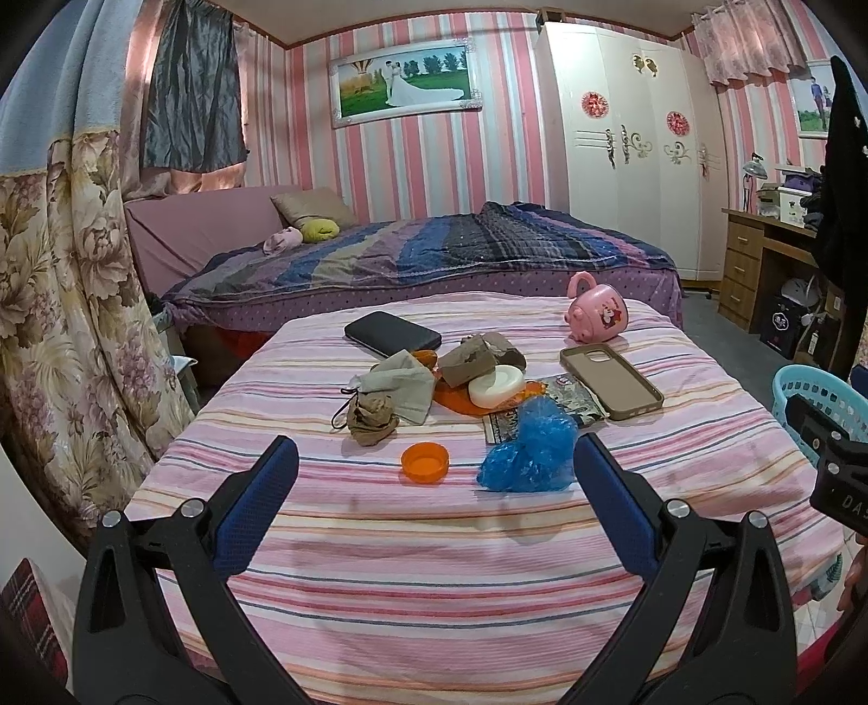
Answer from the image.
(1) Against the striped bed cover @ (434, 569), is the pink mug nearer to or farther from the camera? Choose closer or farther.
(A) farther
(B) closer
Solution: (A) farther
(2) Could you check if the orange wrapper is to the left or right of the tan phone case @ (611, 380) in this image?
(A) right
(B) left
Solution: (B) left
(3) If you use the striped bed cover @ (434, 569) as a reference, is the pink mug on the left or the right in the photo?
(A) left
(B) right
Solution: (B) right
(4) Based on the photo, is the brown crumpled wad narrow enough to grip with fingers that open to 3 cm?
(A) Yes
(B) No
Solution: (B) No
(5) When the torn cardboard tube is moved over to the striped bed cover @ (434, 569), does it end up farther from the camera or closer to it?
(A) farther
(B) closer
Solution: (B) closer
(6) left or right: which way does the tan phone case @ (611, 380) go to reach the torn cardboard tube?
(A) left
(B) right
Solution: (A) left
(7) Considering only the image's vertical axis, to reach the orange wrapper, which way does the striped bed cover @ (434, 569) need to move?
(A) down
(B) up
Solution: (B) up
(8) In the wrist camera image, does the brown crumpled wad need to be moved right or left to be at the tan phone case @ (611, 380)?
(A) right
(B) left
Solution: (A) right
